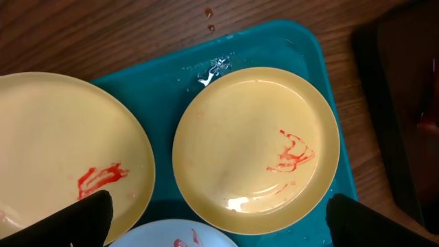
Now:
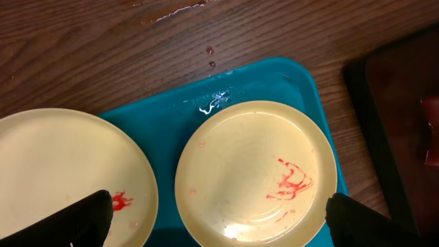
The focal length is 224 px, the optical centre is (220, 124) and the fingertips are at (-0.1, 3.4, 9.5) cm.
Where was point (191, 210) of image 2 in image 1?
[189, 183]
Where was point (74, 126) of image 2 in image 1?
[65, 93]
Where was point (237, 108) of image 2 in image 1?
[238, 76]
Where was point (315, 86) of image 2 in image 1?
[322, 53]
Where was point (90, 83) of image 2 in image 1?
[80, 47]
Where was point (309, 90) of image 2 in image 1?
[315, 57]
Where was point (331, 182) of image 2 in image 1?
[333, 154]
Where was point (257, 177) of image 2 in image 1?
[257, 149]
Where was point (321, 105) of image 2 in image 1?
[327, 74]
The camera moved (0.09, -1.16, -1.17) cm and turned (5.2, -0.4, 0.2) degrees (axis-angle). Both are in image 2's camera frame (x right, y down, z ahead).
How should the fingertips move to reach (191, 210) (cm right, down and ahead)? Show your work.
Match in image 1: (189, 183)
Lens distortion: small
Without the rotation = (189, 183) rotated by (-5.2, 0.4, -0.2) degrees = (190, 205)
Shift in y = 205 - 210 = -5 px, too small to triangulate
Depth by eye ~ 25.6 cm
Right of the camera ~ -3.4 cm
Down from the camera ~ 10.0 cm
Offset = (right, down, depth) - fingertips = (-3.4, 10.0, 25.6) - (-0.1, 3.4, 9.5) = (-3.3, 6.6, 16.1) cm
If I closed now, would that point be between the fingertips? no
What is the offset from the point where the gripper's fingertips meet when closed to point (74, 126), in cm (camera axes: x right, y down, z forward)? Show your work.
Match in image 1: (65, 93)
Lens distortion: small
Without the rotation = (65, 93) rotated by (-5.2, 0.4, -0.2) degrees = (68, 114)
Shift in y = 114 - 126 = -12 px
Pixels from centre = 114 - 124 = -10 px
Depth = (focal length * move down - pixels from centre * move ahead) / shift = (224 * (-1.16) - (-10) * (-1.17)) / (-12) = (-259.84 - 11.7) / (-12) = -271.54 / (-12) = 22.6 cm
Right of the camera ~ -14.9 cm
Down from the camera ~ 0.3 cm
Offset = (right, down, depth) - fingertips = (-14.9, 0.3, 22.6) - (-0.1, 3.4, 9.5) = (-14.8, -3.1, 13.1) cm
If I closed now, would that point be between the fingertips? no
